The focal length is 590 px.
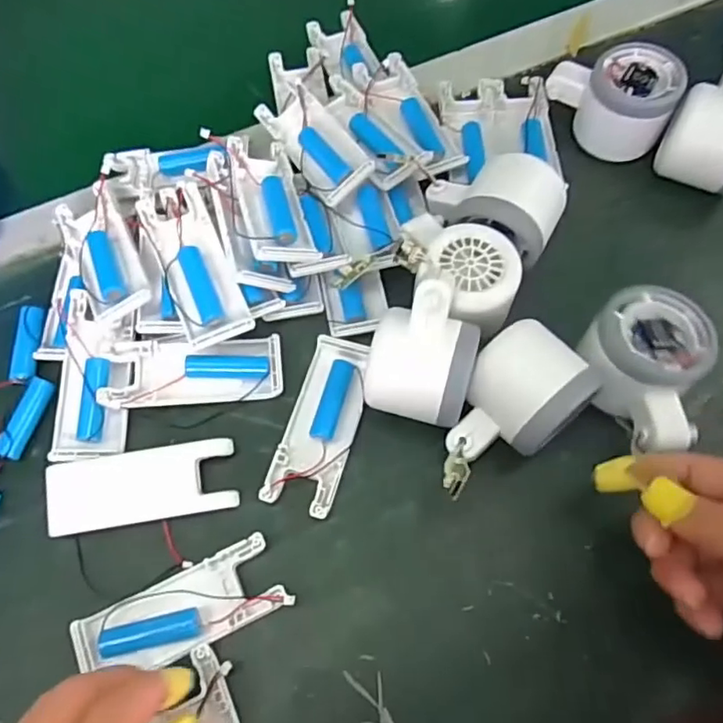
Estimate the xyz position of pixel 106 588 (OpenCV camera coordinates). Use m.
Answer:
(-0.137, 0.122, 0.313)

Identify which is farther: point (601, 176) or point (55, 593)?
point (601, 176)

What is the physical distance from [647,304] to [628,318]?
15 millimetres

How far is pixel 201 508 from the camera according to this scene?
0.326 m

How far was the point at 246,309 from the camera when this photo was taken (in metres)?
0.351

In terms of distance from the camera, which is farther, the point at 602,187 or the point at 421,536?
the point at 602,187

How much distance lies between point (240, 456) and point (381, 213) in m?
0.178

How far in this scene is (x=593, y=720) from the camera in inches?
11.24

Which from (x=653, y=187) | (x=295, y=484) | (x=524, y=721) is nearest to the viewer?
(x=524, y=721)

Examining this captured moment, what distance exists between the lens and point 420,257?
1.110ft

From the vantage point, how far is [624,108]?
0.392m

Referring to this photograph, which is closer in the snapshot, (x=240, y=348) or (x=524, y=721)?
(x=524, y=721)

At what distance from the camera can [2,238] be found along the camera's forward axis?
1.322 ft

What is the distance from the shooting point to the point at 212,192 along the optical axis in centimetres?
37.5

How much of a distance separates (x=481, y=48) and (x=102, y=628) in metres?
0.476

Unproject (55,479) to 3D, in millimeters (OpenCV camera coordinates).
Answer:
(-171, 66, 326)

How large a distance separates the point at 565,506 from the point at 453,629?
9.1cm

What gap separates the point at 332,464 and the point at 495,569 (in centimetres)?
10.4

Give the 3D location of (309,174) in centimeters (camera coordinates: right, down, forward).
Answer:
(-3.4, -12.4, 39.3)

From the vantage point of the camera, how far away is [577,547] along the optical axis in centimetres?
32.0

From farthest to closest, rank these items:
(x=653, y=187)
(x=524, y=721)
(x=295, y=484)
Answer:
(x=653, y=187), (x=295, y=484), (x=524, y=721)

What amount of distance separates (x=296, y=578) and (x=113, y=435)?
0.138m

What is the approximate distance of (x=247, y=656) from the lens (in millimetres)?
302
